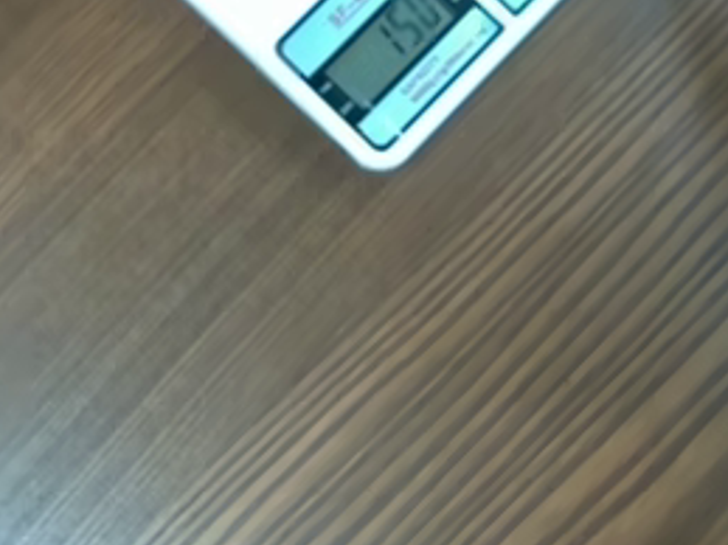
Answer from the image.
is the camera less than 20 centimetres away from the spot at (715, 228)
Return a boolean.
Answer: False
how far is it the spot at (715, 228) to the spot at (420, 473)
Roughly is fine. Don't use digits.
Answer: Fifteen centimetres
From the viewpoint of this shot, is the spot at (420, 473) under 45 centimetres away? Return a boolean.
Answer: True
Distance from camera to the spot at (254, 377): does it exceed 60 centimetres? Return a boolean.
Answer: False
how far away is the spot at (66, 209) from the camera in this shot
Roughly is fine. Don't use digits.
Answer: Thirty-four centimetres
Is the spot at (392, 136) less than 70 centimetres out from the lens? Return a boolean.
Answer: True
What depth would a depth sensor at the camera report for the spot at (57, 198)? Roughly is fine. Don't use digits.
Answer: Thirty-four centimetres
